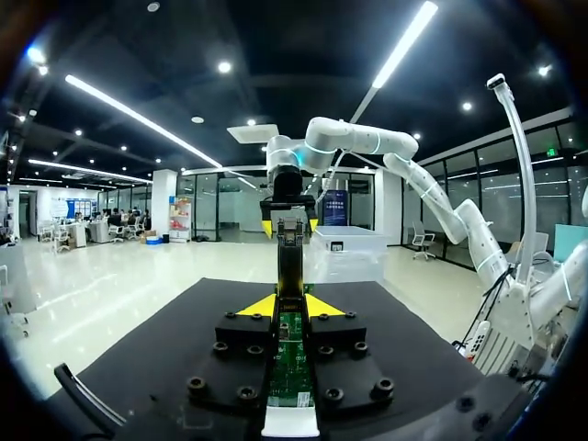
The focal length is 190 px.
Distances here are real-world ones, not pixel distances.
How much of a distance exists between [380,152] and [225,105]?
288.0 cm

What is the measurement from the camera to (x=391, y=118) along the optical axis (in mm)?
2674

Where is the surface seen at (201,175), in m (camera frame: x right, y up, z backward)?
(-3.087, 1.599, -5.704)

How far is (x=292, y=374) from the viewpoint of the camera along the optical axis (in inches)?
5.89

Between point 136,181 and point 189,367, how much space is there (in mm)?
7690

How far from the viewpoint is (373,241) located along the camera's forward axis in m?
2.436

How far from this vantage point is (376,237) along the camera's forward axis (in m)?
2.446

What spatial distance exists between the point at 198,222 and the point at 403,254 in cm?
610.8

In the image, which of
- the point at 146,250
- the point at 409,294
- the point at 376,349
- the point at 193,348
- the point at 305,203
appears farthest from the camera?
the point at 146,250

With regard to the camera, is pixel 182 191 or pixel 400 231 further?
pixel 182 191

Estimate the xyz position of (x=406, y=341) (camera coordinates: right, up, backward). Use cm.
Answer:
(24.0, -25.4, -31.0)

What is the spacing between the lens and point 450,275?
2630mm

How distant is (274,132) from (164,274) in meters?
3.228

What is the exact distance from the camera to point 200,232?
18.491ft

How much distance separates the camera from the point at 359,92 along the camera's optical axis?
214.5 centimetres

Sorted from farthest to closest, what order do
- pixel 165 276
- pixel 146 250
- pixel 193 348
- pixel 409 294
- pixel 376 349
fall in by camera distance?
pixel 146 250
pixel 165 276
pixel 409 294
pixel 376 349
pixel 193 348

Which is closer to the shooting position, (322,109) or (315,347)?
(315,347)

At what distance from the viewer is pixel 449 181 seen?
344.0cm

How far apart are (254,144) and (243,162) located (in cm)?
141.8

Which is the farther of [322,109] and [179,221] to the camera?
[179,221]

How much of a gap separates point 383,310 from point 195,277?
292.9cm

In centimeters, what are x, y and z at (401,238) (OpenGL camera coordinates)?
(314.9, -44.2, -516.2)

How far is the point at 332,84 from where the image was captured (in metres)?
2.050
